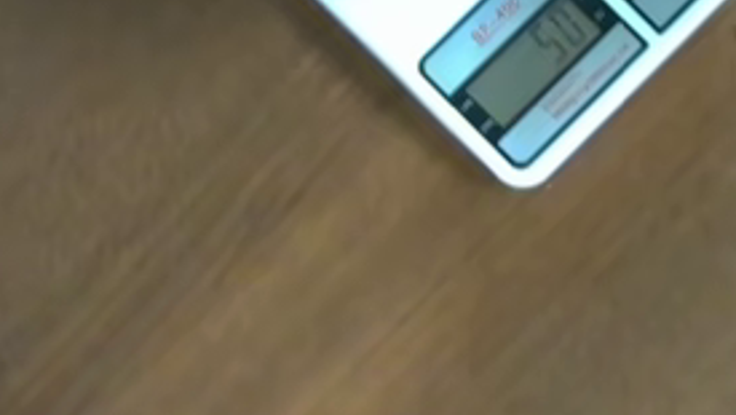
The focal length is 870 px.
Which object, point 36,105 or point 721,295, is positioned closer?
point 721,295

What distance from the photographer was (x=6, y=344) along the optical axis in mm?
366

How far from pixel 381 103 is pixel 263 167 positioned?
0.172 ft

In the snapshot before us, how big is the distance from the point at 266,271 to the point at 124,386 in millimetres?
69

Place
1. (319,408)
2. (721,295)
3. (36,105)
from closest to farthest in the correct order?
(721,295) → (319,408) → (36,105)

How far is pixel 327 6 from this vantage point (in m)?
0.34

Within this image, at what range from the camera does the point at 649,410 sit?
12.08 inches

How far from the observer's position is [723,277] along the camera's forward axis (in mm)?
309

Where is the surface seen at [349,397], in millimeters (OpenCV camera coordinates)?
(-6, 72, 332)

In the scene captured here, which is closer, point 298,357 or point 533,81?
point 533,81

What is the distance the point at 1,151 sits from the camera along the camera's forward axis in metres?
0.38

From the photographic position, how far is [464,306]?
1.078ft

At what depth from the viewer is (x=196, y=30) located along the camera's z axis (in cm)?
37.2

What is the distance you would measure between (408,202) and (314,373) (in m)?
0.07

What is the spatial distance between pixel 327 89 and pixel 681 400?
182 millimetres

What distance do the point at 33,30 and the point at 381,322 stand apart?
0.19 metres

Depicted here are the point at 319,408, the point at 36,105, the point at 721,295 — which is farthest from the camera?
the point at 36,105

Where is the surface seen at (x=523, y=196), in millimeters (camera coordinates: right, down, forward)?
(60, -4, 331)

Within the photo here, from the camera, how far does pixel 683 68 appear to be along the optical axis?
1.066ft

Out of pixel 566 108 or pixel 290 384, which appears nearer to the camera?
pixel 566 108

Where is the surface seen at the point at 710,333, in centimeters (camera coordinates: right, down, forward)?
(12.7, 4.7, 30.6)

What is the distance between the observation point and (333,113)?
353mm

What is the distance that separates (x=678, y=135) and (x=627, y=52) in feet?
0.12
